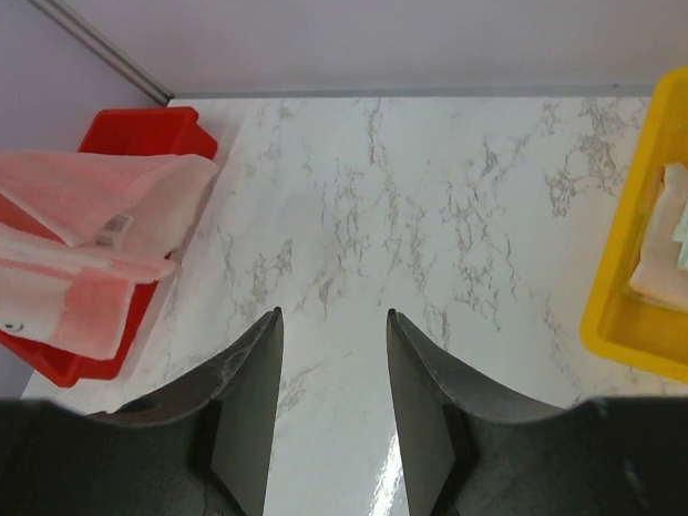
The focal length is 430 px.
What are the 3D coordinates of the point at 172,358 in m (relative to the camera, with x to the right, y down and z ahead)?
(-0.236, 0.138, 0.590)

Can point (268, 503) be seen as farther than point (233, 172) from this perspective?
No

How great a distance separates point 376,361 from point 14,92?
72.7 centimetres

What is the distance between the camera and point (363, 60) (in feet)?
1.812

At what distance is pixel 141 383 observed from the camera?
0.601 metres

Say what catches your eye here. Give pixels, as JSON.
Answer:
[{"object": "small tag", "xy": [117, 225]}]

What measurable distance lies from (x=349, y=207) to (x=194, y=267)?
0.847ft

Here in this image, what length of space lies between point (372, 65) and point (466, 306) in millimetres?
333

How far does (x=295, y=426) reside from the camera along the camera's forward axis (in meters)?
0.466

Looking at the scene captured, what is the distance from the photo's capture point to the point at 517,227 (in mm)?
430

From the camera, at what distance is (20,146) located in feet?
2.355

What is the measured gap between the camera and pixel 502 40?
0.443 m

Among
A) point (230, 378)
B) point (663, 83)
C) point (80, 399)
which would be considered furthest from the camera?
point (80, 399)

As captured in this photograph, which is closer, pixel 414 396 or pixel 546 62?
pixel 414 396

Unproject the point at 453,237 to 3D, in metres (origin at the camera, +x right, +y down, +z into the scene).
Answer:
(0.116, -0.022, 0.459)

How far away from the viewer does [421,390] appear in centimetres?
8.8

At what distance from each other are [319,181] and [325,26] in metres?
0.186

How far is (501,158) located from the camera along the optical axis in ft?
1.529
